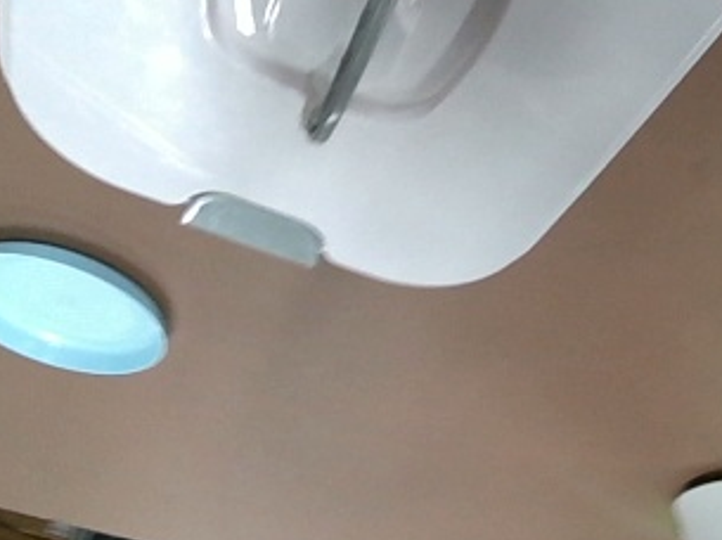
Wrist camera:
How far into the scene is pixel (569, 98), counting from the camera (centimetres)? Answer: 34.0 cm
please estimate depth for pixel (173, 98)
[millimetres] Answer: 380 mm
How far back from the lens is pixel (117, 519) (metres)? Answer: 1.320 m
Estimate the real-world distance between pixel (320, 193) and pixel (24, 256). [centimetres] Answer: 45.3 cm
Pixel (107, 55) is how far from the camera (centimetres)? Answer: 36.8 cm
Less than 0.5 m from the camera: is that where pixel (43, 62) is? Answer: yes
